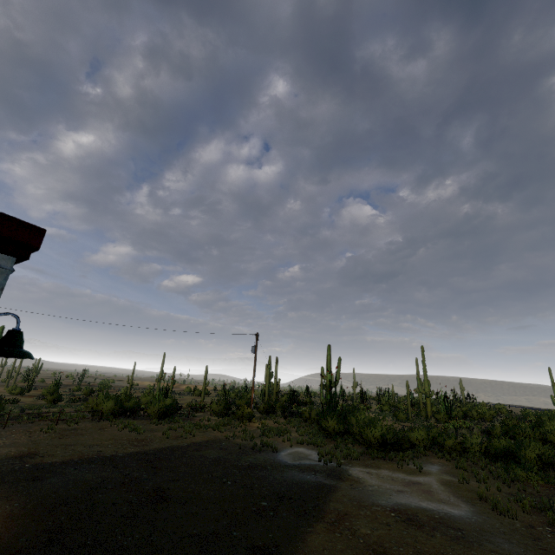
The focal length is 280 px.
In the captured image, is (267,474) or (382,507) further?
(267,474)

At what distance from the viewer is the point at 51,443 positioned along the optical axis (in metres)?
13.5

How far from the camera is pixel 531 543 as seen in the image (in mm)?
7430

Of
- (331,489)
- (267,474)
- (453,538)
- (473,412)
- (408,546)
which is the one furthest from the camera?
(473,412)

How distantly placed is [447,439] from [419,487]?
9426 mm

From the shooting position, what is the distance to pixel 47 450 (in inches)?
478

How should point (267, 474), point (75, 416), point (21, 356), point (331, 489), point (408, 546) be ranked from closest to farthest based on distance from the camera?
1. point (21, 356)
2. point (408, 546)
3. point (331, 489)
4. point (267, 474)
5. point (75, 416)

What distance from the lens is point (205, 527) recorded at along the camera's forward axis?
6.87m

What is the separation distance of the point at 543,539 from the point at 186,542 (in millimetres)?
9639

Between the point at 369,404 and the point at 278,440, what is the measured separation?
55.7 m

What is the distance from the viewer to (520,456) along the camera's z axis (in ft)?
46.1

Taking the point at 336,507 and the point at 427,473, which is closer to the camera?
the point at 336,507

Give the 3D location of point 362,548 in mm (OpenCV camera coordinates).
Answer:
(2054, 6516, 6672)

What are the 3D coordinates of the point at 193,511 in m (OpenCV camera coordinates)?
(-2.33, 6.50, 7.71)

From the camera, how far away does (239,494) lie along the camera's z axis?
9.16 metres

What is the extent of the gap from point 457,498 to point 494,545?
13.4 feet

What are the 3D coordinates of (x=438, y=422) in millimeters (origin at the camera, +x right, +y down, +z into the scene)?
(20416, 18435, 35219)

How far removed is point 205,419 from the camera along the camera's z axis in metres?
24.8

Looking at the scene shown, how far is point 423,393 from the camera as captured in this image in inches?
1483

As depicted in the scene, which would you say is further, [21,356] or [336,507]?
[336,507]

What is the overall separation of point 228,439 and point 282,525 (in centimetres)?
1164

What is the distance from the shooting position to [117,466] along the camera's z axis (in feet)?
35.3

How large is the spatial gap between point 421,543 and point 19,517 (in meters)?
9.78
